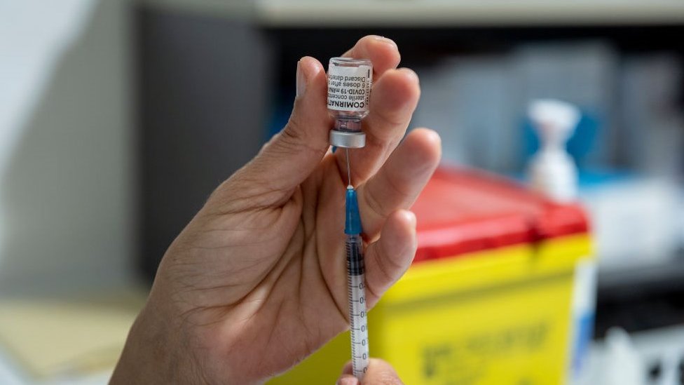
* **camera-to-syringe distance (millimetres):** 520
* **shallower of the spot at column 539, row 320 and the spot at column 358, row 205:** spot at column 358, row 205
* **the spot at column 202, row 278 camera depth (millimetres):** 526
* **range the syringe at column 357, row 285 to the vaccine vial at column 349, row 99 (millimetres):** 93
